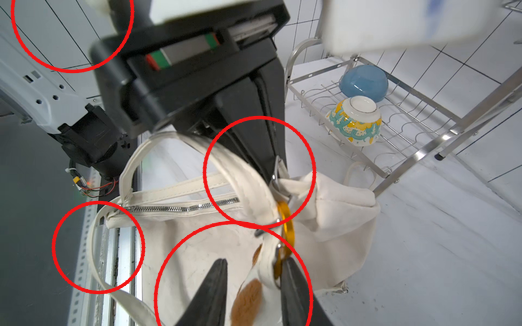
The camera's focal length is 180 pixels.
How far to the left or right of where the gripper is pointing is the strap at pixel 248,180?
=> 0.003 m to the left to line up with the strap at pixel 248,180.
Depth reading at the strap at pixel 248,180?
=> 0.092 m.
